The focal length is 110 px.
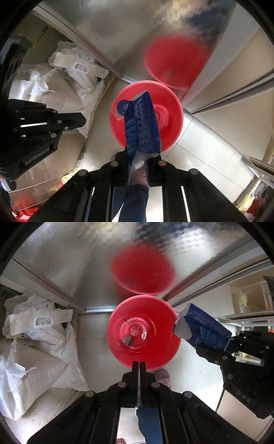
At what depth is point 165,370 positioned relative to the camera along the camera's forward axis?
1.783 ft

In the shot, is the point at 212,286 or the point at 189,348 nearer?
the point at 212,286

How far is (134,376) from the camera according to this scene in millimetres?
89

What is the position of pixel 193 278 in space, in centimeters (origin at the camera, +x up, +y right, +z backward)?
(12.5, 11.9, -17.7)

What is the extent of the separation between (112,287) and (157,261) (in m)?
0.136

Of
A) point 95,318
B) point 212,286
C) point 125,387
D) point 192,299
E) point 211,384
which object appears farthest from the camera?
point 211,384

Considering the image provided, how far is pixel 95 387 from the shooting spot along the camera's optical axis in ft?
1.634

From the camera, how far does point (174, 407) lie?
1.99 inches

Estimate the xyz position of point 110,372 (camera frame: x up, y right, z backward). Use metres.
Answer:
(-0.191, -0.147, -0.511)

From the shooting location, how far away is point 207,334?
96 mm

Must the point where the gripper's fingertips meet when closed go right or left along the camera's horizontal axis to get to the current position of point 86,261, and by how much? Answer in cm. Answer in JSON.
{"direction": "left", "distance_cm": 8.2}

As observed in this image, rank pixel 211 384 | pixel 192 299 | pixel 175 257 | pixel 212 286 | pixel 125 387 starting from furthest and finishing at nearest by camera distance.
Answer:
1. pixel 211 384
2. pixel 192 299
3. pixel 212 286
4. pixel 175 257
5. pixel 125 387

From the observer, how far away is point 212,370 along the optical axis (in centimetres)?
64.5

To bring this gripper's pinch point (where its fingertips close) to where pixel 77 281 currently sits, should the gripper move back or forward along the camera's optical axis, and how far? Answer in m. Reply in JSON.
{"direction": "forward", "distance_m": 0.043}

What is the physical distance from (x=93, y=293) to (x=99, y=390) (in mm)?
502

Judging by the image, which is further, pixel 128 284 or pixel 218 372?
pixel 218 372

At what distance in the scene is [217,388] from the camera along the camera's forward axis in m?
0.681

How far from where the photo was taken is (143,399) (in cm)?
6.6

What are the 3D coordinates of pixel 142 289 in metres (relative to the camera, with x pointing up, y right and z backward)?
(0.126, 0.012, -0.264)

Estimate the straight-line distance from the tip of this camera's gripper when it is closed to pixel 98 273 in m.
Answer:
0.178

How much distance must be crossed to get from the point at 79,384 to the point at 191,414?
0.396 m

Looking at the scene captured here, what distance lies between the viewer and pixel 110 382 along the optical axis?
1.678 feet

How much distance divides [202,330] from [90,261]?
0.188 m

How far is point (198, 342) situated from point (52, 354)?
1.301 feet

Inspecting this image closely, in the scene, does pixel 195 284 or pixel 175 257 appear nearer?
pixel 175 257

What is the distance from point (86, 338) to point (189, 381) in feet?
2.250

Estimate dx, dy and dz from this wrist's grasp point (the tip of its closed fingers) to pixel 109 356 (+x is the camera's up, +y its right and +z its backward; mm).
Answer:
(-68, -146, -379)
